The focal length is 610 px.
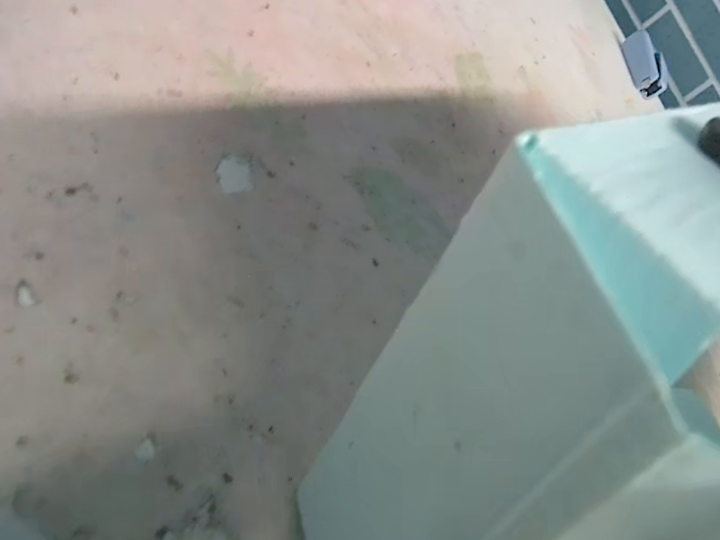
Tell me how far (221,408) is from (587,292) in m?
0.100

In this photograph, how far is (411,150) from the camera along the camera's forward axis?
24.5 centimetres

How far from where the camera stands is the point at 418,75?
0.275 m

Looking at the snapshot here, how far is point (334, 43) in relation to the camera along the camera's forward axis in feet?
0.799

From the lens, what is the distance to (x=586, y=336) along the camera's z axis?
0.076 meters

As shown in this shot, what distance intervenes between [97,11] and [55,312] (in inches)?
3.22

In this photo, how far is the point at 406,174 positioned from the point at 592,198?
15.5 cm

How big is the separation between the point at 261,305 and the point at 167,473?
45 mm

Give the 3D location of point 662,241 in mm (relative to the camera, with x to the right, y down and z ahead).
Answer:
(43, -4, 80)

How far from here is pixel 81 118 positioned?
0.166 metres

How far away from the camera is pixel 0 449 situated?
12.7 centimetres

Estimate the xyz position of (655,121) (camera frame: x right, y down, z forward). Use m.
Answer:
(0.059, -0.028, 0.112)

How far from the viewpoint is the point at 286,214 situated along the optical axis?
0.191 metres

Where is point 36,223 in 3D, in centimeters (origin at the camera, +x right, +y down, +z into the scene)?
(-6.3, -1.0, 14.9)

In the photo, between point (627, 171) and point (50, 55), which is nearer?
point (627, 171)

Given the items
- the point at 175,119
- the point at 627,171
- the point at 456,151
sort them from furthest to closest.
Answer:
the point at 456,151 → the point at 175,119 → the point at 627,171

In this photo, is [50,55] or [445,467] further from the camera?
[50,55]

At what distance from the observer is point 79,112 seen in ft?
0.545

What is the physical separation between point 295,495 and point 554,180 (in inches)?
3.98

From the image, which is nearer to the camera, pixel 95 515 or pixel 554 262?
pixel 554 262

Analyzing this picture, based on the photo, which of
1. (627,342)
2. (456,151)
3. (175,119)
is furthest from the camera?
(456,151)

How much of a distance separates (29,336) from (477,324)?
89 millimetres

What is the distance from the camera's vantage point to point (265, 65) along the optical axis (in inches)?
8.43
